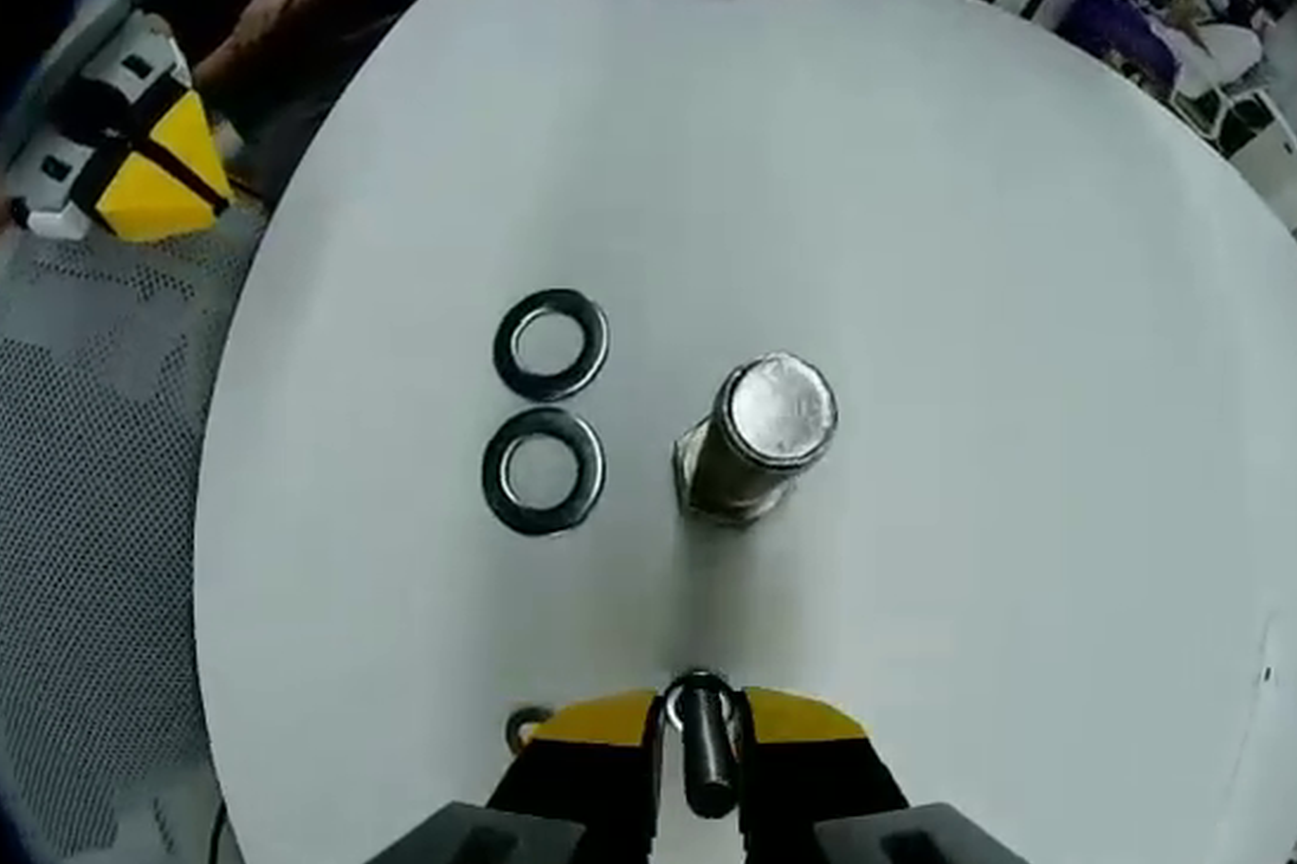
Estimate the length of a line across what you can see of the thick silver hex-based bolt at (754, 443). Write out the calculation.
Actual span: about 1.7 cm
Edges: (712, 409), (797, 477)
Span in pixels = sqrt((797 - 712)^2 + (477 - 409)^2) = 109 px
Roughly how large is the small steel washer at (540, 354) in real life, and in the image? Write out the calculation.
Actual span: about 3.6 cm
Edges: (509, 386), (593, 302)
Span in pixels = sqrt((593 - 509)^2 + (386 - 302)^2) = 119 px
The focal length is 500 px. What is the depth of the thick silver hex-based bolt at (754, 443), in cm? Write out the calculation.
Distance from the camera = focal length * actual span / span in pixels = 500 * 1.7 / 109 = 7.8 cm
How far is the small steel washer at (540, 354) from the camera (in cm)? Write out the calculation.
Distance from the camera = focal length * actual span / span in pixels = 500 * 3.6 / 119 = 15.1 cm
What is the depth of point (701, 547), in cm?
13.7
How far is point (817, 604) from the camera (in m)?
0.135
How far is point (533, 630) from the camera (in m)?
0.132
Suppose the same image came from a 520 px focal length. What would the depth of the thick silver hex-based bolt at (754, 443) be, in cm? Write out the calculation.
Distance from the camera = focal length * actual span / span in pixels = 520 * 1.7 / 109 = 8.1 cm
